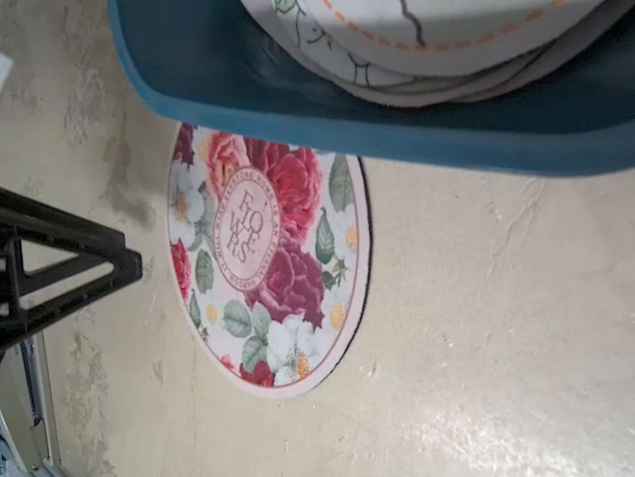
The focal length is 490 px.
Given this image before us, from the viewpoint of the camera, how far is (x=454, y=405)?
0.664 feet

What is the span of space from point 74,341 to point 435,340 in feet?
1.388

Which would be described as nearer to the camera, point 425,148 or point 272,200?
point 425,148

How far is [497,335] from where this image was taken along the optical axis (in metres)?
0.188

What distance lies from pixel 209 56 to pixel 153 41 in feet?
0.081

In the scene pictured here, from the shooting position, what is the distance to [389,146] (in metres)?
0.131

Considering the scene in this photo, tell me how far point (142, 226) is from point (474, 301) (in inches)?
10.91

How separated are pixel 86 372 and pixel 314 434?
1.041 feet

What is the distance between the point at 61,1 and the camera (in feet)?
1.511

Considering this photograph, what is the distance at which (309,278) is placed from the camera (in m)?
0.263

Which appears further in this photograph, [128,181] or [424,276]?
[128,181]

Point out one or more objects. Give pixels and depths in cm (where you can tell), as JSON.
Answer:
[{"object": "round floral coaster", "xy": [271, 267], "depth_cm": 28.6}, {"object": "teal storage box", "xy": [430, 127]}]

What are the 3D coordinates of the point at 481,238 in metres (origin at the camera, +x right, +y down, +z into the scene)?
(0.066, 0.001, 0.192)

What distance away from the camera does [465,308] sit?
198 mm

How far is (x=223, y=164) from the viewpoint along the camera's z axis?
312 millimetres

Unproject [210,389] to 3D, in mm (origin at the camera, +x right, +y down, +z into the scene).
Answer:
(-72, 98, 338)

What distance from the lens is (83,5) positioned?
429mm

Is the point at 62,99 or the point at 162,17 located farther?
the point at 62,99
